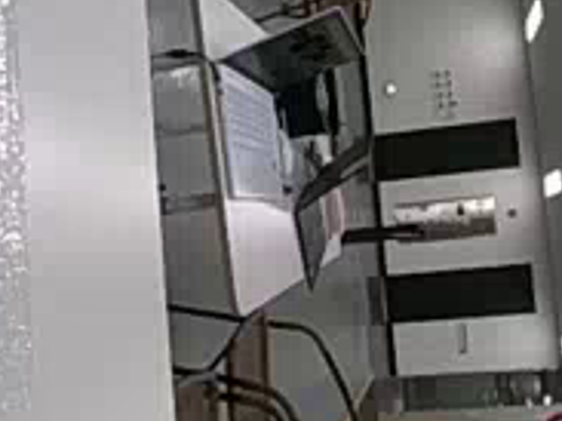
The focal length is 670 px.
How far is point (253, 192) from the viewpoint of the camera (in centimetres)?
127.6

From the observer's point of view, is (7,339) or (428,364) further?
(428,364)

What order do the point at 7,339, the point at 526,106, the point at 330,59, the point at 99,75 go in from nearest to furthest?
the point at 7,339, the point at 99,75, the point at 330,59, the point at 526,106

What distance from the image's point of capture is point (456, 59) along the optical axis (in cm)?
720.0

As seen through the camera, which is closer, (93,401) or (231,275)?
(93,401)

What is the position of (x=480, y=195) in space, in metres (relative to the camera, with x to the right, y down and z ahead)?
(2.206, -0.168, 7.236)

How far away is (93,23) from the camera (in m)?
0.539

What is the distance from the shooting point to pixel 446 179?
732.4 centimetres

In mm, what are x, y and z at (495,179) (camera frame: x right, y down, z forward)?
(2363, -336, 7186)

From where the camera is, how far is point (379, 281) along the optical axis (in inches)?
297.70

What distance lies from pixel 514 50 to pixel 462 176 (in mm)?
1460

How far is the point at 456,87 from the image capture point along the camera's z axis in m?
7.205

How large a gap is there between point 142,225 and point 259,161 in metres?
0.773

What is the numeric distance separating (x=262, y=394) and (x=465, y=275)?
5884mm

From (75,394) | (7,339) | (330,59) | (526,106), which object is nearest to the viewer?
(7,339)

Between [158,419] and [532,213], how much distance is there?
23.412 ft

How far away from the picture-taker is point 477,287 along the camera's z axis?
7297 millimetres

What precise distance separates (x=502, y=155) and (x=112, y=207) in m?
7.082

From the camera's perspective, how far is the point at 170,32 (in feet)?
9.644

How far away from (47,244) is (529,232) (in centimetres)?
728.0

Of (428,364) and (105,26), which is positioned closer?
(105,26)

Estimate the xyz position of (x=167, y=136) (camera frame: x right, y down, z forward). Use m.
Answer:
(-0.430, -0.282, 2.589)

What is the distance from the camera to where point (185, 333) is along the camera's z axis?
261.6cm
